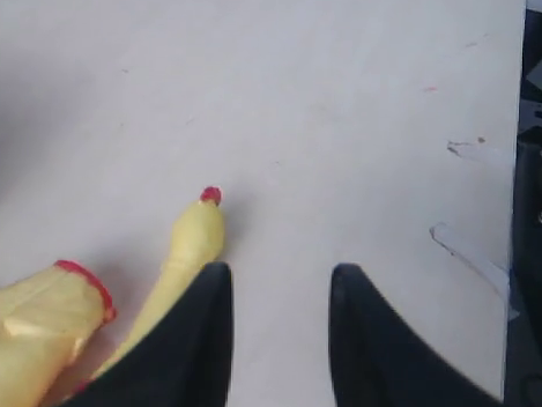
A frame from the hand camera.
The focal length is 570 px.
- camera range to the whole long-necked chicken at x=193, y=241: 15.0 inches
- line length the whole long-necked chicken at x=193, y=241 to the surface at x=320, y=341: 4.2 inches
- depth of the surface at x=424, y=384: 3.0 inches
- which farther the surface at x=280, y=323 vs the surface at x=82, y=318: the surface at x=280, y=323
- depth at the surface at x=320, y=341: 15.0 inches
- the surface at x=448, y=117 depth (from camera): 20.8 inches
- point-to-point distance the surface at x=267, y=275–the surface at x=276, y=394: 3.3 inches
